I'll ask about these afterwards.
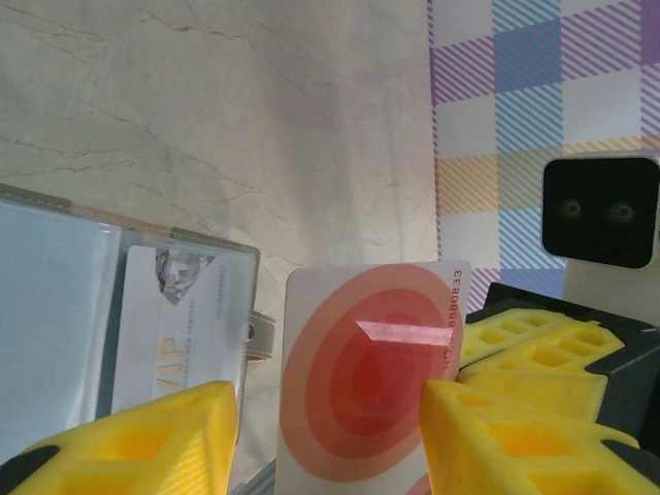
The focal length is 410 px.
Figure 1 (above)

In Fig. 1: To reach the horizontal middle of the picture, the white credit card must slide right.
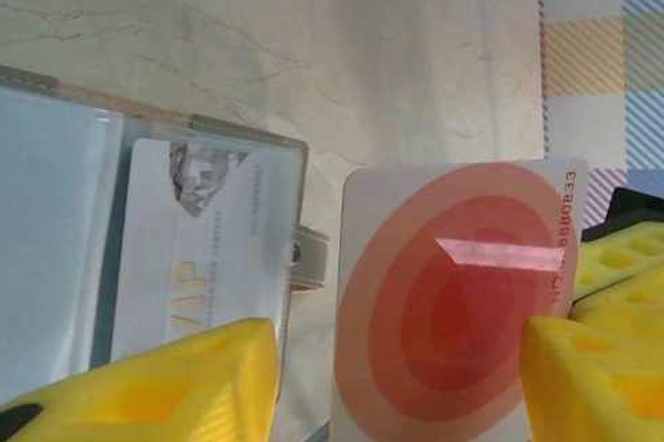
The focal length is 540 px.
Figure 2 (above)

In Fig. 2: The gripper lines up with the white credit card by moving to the left.
